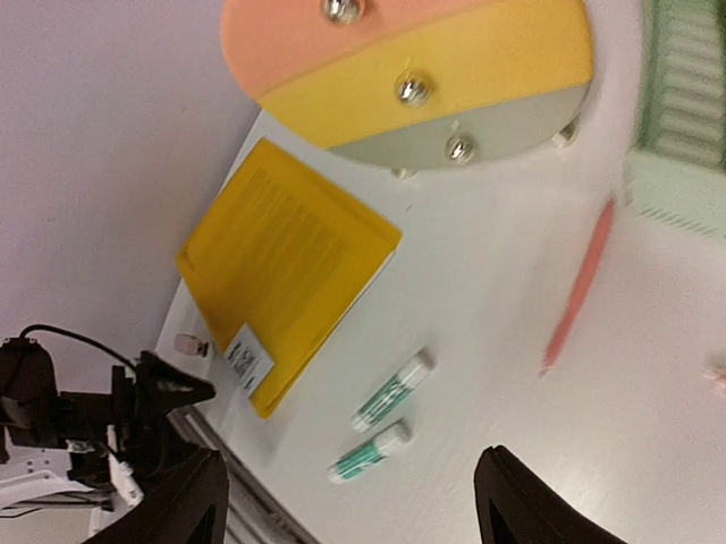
Prompt: Estimate the distance between the camera and the point at <532, 425>.
Response: 25.0 centimeters.

Prompt: Work out how far the point at <407, 58> is from the camera's viewpoint.
Response: 19.7 centimeters.

Prompt: Distance from camera: which is greater, the point at <610, 133> or the point at <302, 228>?
Response: The point at <302, 228>.

Prompt: From this vantage point, how far off is the point at <268, 221>?
Response: 47.4 centimeters.

Prompt: Give me the depth of the point at <524, 297>.
Response: 28.0 centimeters.

Prompt: depth from camera for the point at <596, 122>
Response: 27.3 centimeters.

